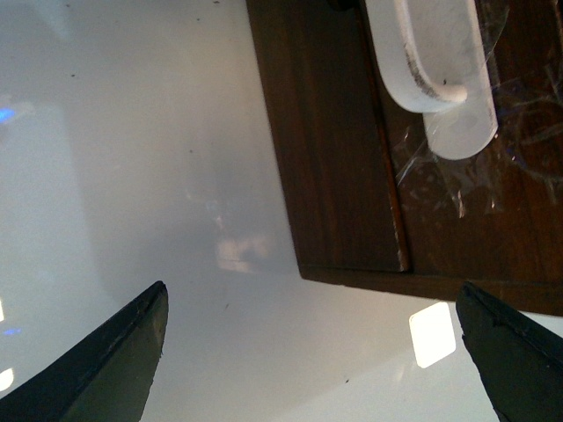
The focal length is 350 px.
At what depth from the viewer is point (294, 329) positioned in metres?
0.284

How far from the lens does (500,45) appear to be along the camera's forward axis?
0.126 meters

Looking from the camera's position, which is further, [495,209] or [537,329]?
[495,209]

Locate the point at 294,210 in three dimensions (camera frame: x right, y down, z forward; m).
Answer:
(0.010, -0.003, 0.273)

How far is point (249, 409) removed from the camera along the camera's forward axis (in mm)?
259

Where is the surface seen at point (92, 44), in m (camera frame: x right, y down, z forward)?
(-0.127, -0.115, 0.233)

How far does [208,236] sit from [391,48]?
0.176m

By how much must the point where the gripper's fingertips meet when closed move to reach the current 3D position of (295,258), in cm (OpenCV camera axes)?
(0.3, 1.3, 18.9)

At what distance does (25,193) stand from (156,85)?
11.0cm

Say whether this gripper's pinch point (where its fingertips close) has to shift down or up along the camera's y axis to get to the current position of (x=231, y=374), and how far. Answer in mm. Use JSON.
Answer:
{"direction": "down", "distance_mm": 94}

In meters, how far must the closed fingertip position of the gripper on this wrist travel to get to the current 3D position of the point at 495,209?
0.089

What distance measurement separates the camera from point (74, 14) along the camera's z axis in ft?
0.752

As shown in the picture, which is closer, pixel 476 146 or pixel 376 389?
pixel 476 146

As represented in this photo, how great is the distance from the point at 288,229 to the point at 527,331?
0.713 ft

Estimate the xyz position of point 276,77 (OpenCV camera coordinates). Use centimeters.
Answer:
(-0.4, -10.4, 26.4)

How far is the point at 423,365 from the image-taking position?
355mm

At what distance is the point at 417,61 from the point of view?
0.404 ft

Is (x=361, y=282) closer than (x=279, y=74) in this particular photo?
Yes

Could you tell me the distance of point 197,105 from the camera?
26.2 cm

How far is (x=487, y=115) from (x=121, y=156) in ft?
0.691

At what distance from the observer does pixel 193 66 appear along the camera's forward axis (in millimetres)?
264

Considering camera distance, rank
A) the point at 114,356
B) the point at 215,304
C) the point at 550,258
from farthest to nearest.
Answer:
1. the point at 215,304
2. the point at 550,258
3. the point at 114,356

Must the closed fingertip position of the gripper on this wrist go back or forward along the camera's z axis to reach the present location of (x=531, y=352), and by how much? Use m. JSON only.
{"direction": "back", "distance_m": 0.026}

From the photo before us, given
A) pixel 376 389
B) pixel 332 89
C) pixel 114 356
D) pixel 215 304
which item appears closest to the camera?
pixel 114 356

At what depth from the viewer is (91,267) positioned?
21.6cm

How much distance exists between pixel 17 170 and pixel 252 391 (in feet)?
0.705

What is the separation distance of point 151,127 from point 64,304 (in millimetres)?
127
